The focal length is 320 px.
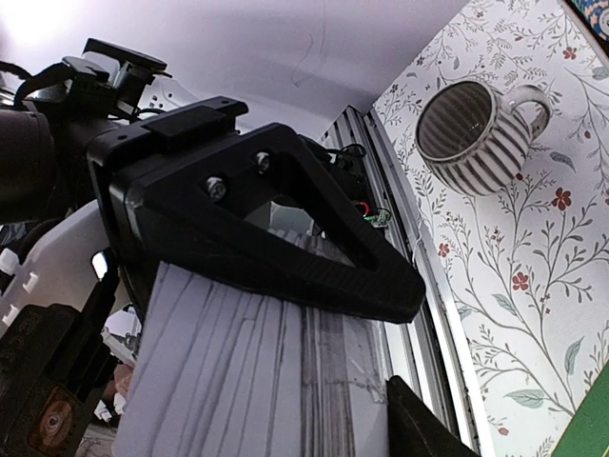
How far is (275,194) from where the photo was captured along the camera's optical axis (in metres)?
0.110

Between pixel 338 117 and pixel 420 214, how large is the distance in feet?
1.107

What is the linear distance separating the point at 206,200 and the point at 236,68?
1.744 ft

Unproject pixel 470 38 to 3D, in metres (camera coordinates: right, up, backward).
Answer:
(0.226, 0.258, -0.354)

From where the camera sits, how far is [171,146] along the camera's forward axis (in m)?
0.091

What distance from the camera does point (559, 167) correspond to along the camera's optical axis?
0.709 feet

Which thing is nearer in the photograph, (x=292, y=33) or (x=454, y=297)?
(x=454, y=297)

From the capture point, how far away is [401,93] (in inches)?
17.93

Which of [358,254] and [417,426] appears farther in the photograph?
[358,254]

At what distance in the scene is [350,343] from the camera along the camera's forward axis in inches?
3.13

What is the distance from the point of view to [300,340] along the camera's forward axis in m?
0.076

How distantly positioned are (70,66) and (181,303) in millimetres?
177

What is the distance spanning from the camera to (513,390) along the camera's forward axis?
190mm

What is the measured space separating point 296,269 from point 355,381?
0.031m

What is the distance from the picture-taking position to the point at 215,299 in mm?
77

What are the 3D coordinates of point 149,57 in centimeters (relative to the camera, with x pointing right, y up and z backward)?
(-21.6, 23.4, -37.2)

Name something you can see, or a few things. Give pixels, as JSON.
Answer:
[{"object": "card deck", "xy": [257, 382]}]

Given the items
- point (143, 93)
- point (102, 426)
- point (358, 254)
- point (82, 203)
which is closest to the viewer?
point (358, 254)
